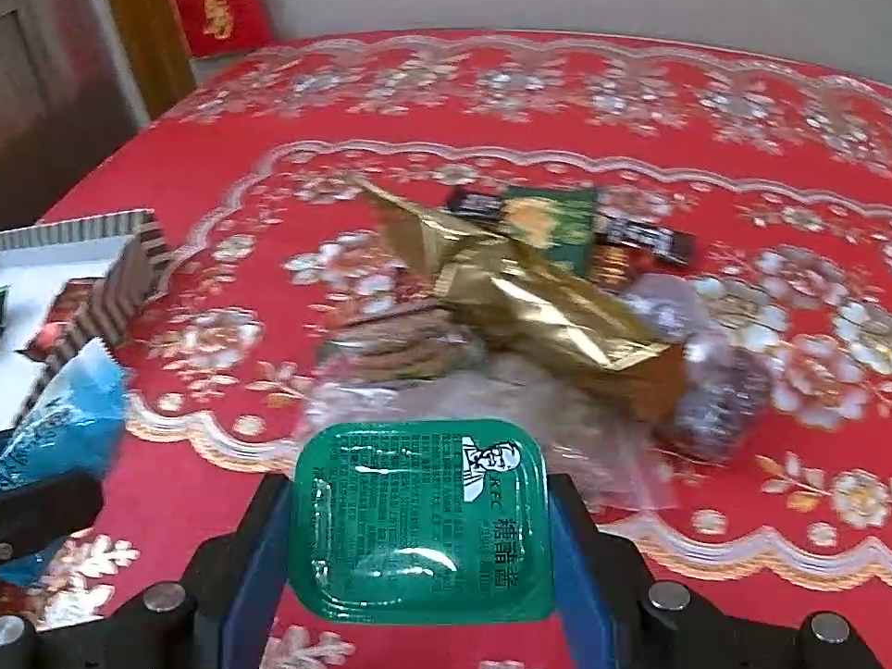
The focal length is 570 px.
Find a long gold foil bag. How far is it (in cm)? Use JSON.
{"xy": [538, 311], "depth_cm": 20.9}
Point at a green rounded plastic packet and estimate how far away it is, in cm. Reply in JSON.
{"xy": [414, 520], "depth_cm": 10.8}
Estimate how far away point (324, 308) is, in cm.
29.8
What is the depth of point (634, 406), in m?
0.196
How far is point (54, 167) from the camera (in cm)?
64.1
